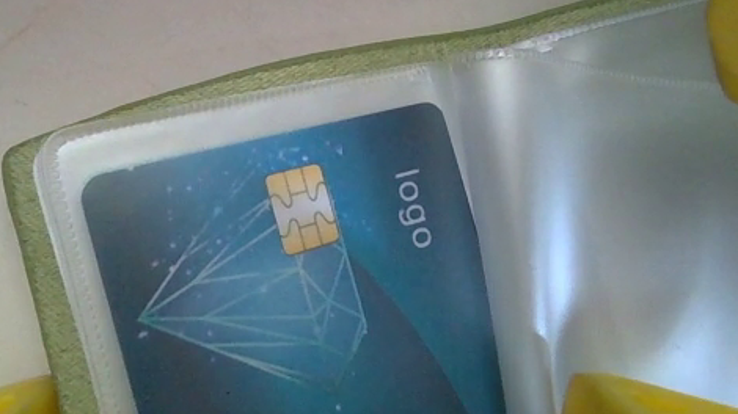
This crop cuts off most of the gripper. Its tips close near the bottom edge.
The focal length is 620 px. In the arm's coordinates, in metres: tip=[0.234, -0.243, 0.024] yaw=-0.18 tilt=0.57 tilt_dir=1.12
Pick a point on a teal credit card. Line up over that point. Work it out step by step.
Teal credit card: at (295, 281)
Where the gripper would land: (322, 407)
Error right in the picture: about -0.006 m
Error up in the picture: about 0.019 m
Picture right, in the arm's axes = (cos(yaw), sin(yaw)) = (cos(-0.18), sin(-0.18)) = (0.984, -0.179)
Picture up, in the arm's axes = (-sin(yaw), cos(yaw)) = (0.179, 0.984)
Move = error right * picture right + error up * picture up = -0.006 * (0.984, -0.179) + 0.019 * (0.179, 0.984) = (-0.003, 0.020) m
New position = tip + move = (0.234, -0.243) + (-0.003, 0.020) = (0.231, -0.223) m
Length of the move = sqrt((-0.003)^2 + 0.020^2) = 0.02022 m
Lined up to begin with (within 0.02 m)? 0.02022 >= 0.02, so no
